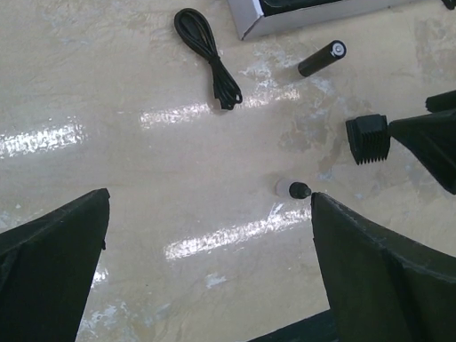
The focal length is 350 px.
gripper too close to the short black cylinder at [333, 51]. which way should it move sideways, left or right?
left
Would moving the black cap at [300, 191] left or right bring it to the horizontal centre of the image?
left
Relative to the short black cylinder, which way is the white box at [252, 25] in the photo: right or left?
left
